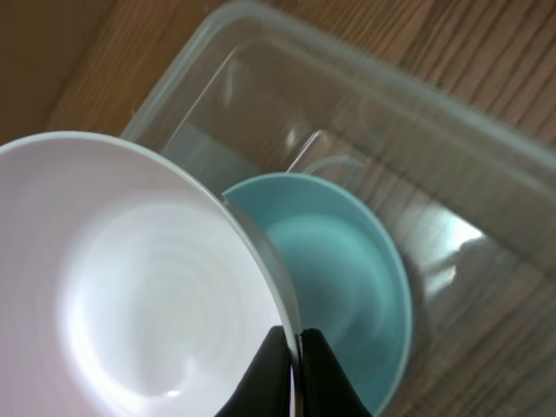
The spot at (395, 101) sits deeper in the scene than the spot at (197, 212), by 0.08 meters.
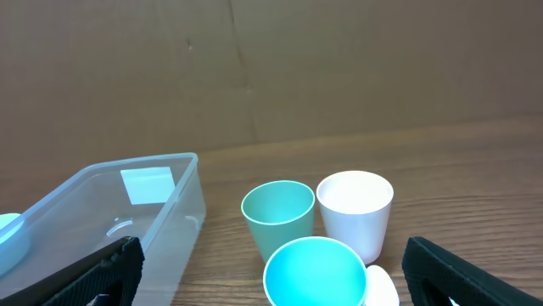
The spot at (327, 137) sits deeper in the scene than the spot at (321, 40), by 0.08 meters.
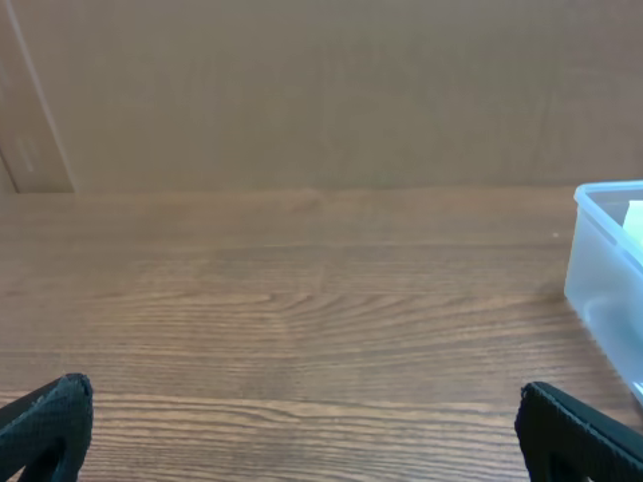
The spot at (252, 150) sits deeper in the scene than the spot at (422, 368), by 0.28 meters.
